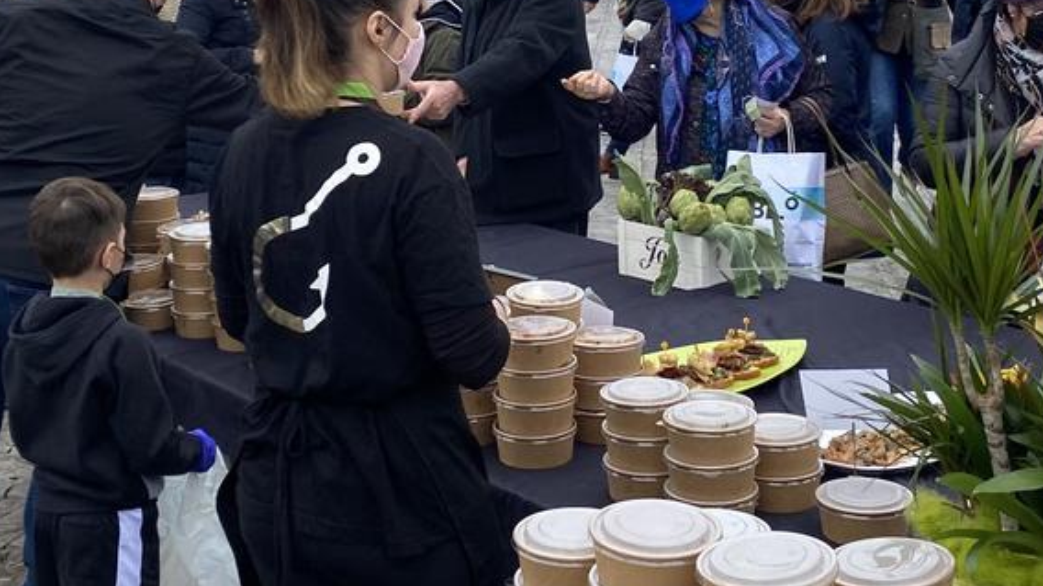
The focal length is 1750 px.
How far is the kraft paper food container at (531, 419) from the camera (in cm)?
312.5
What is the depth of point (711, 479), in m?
2.713
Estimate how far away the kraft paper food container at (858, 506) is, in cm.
237.3
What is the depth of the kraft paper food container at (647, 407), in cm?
287.3
